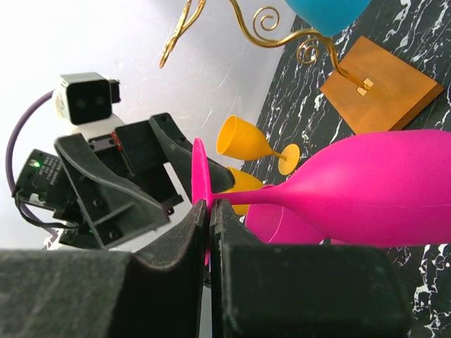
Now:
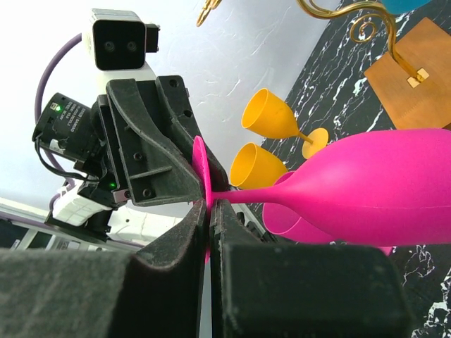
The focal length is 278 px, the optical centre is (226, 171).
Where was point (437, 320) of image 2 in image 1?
[422, 303]
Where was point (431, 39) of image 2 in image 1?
[369, 53]
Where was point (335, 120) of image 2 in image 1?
[303, 135]
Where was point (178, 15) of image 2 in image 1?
[144, 60]
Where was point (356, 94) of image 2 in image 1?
[317, 109]
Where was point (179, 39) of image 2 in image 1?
[148, 82]
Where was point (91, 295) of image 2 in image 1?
on the gripper
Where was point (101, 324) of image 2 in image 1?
on the gripper
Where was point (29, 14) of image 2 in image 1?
out of view
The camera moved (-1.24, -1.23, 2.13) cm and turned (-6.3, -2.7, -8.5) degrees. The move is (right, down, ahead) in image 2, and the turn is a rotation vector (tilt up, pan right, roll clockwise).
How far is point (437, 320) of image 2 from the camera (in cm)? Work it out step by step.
Match in image 1: (422, 303)
Lens distortion: small
Corrected for the turn = (422, 303) rotated by (6.3, 2.7, 8.5) degrees = (412, 298)
Parallax in x = 412 − 437 = -25 px
Pixels from centre = 412 − 226 = 186 px
Depth = (focal length × move right − pixels from centre × move ahead) / parallax = (278 × (-1.24) − 186 × 2.13) / (-25) = (-344.72 − 396.18) / (-25) = -740.9 / (-25) = 29.6 cm
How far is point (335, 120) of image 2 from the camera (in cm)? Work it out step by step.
Match in image 1: (303, 135)
Lens distortion: small
Corrected for the turn = (303, 135) rotated by (6.3, 2.7, 8.5) degrees = (326, 116)
Parallax in x = 326 − 335 = -9 px, too small to triangulate
Depth by eye ≈ 56.9 cm
